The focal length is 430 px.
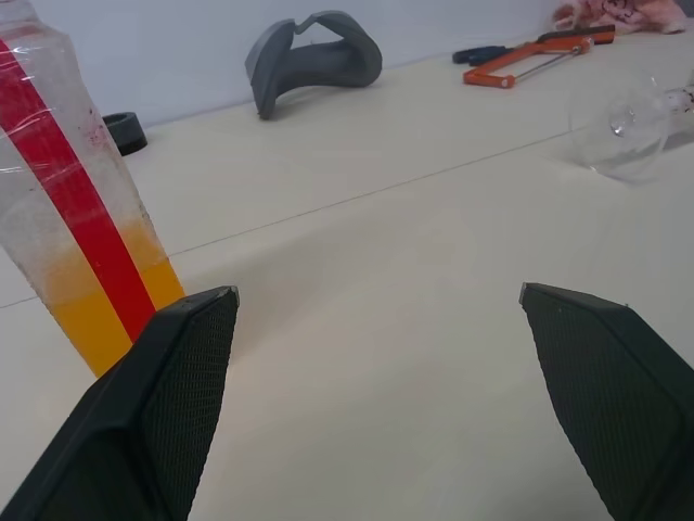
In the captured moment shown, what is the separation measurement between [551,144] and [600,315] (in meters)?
0.28

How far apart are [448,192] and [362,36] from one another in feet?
1.12

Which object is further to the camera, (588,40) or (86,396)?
(588,40)

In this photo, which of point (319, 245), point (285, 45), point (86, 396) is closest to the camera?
point (86, 396)

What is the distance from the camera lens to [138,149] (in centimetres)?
47.9

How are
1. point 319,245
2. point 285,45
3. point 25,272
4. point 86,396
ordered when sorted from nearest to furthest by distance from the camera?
point 86,396
point 25,272
point 319,245
point 285,45

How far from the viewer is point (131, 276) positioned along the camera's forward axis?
0.493 ft

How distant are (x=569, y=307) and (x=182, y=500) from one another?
7.6 cm

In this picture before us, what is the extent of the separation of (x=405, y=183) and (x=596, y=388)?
24.3cm

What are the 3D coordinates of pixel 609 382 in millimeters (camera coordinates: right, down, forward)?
(43, 21, 70)

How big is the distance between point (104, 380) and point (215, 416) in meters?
0.03

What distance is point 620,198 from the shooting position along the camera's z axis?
0.24 meters

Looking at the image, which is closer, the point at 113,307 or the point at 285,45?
the point at 113,307

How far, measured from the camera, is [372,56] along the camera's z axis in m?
0.55

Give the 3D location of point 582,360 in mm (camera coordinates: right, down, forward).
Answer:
(42, 19, 78)

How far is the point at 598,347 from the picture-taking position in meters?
0.07

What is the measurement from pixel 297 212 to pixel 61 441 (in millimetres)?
238

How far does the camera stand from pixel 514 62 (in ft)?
1.85

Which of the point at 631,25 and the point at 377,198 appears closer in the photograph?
the point at 377,198

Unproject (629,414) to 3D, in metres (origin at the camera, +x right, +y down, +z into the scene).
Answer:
(0.043, 0.024, 0.066)

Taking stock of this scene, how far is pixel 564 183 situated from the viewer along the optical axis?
0.27m

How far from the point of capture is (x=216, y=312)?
88 mm

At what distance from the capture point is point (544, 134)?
0.34 m
